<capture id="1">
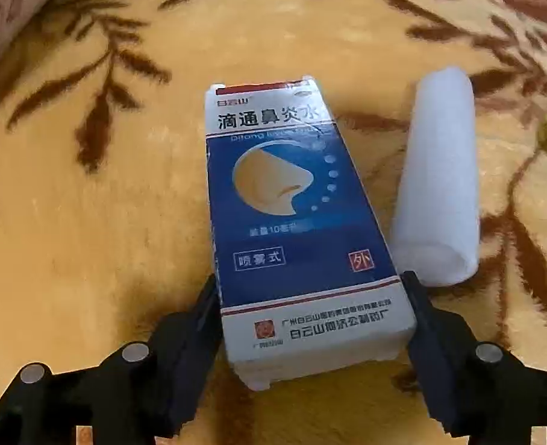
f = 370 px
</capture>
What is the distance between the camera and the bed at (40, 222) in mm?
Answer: 140 mm
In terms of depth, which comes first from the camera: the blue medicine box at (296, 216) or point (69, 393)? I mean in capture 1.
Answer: point (69, 393)
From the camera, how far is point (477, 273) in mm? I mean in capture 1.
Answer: 131 mm
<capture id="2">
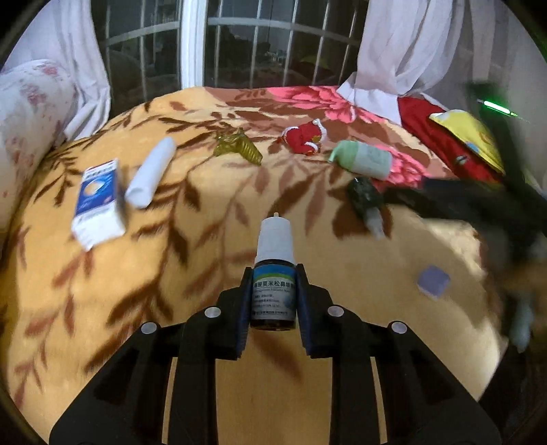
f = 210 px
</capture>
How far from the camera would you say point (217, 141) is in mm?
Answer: 299 mm
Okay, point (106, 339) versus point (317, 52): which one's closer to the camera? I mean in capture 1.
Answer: point (106, 339)
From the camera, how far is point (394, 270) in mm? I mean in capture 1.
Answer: 100 mm
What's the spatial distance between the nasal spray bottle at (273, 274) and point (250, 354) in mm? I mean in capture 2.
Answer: 66 mm
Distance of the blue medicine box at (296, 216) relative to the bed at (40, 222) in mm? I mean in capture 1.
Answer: 114 mm
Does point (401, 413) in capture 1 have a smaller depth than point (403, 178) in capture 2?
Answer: yes
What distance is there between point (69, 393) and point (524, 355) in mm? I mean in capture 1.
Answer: 150 mm
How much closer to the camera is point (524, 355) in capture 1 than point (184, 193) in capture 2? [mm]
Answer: 101 mm
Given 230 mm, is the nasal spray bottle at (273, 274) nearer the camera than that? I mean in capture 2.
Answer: yes
